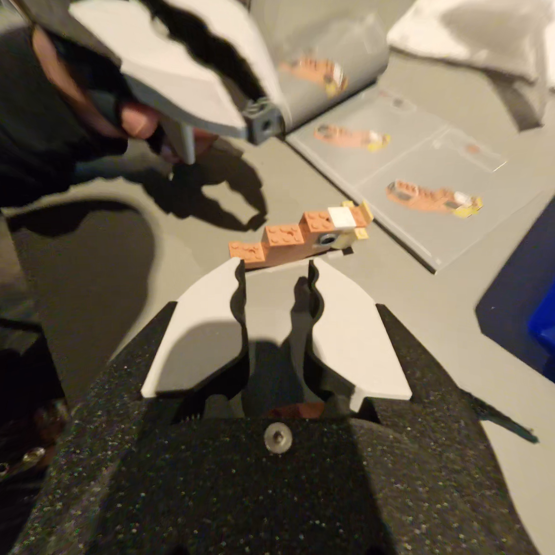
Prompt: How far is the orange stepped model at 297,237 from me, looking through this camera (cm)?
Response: Depth: 15.6 cm.

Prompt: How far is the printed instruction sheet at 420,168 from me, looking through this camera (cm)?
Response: Depth: 19.9 cm.

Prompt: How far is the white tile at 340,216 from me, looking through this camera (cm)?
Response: Depth: 15.3 cm.

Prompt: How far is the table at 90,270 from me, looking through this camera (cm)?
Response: Depth: 19.2 cm.

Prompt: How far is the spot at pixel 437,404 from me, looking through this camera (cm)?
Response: Depth: 6.0 cm.

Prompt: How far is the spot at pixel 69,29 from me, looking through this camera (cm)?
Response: Depth: 9.9 cm.

